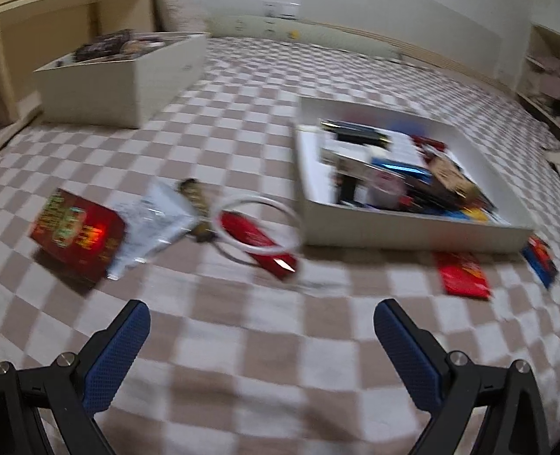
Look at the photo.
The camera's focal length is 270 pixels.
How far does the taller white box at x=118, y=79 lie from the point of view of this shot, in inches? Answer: The taller white box at x=118, y=79 sits about 11.5 inches away.
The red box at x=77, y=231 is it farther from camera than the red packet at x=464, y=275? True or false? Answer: False.
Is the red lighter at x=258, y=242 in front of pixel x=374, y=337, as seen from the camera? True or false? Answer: False.
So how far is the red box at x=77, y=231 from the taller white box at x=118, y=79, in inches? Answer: Around 10.6 inches.
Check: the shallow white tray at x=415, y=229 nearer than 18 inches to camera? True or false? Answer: True.
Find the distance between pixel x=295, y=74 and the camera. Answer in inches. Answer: Its depth is about 24.2 inches.
